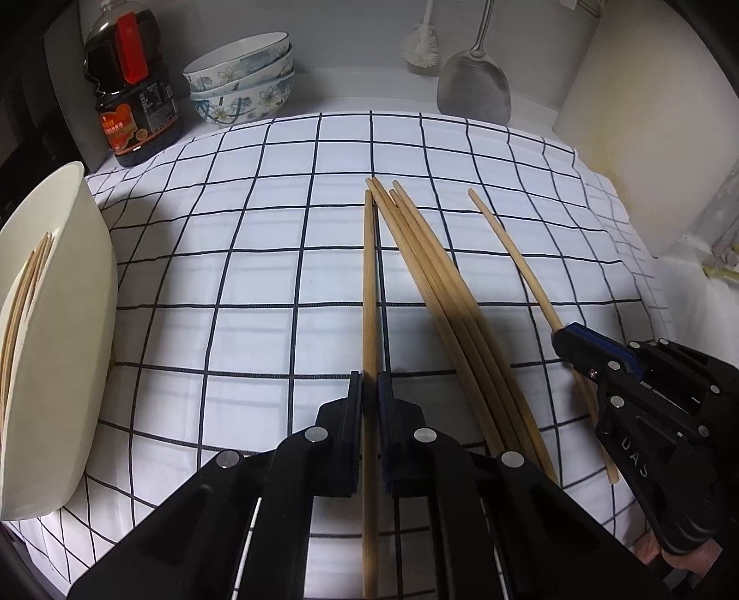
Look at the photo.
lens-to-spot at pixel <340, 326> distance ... 14.6 centimeters.
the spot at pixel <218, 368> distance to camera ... 13.0 centimeters.
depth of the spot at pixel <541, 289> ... 16.3 centimeters.
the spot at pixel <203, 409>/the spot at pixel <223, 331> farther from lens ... The spot at pixel <223, 331>.
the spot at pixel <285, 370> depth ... 13.3 centimeters.
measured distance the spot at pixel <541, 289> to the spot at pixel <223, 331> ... 19.6 centimeters.
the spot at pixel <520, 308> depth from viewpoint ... 15.9 centimeters.
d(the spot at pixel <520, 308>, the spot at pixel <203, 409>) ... 18.9 centimeters.
